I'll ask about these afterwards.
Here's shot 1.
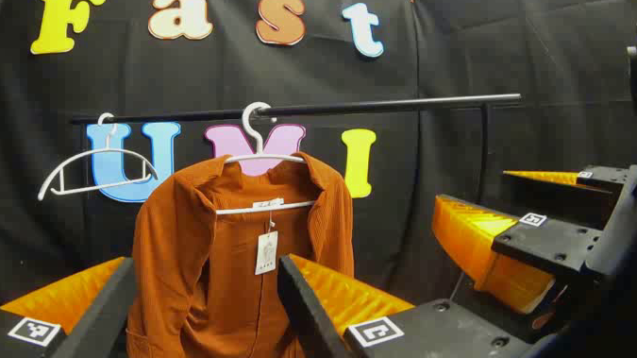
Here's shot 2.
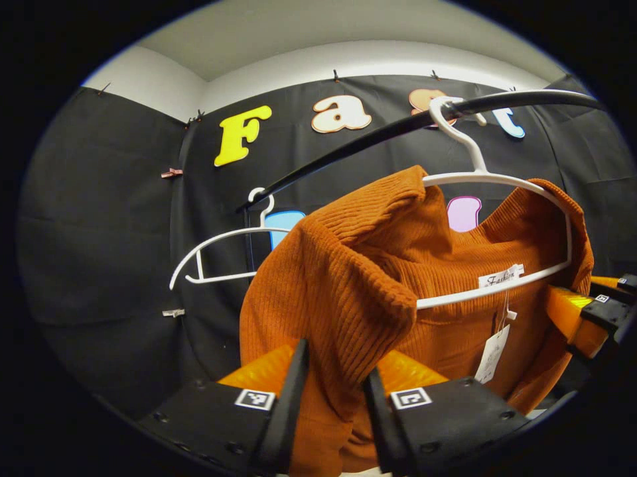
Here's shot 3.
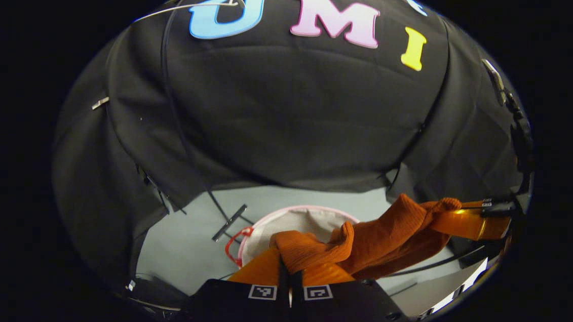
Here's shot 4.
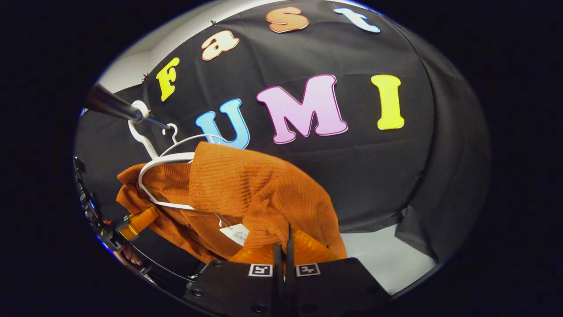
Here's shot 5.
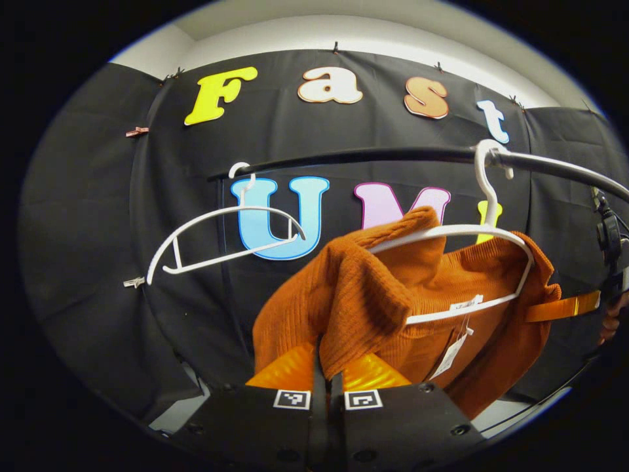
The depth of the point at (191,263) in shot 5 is 29.5 inches.
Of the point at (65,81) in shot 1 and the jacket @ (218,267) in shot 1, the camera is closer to the jacket @ (218,267) in shot 1.
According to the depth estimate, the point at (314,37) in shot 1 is 41.5 inches from the camera.
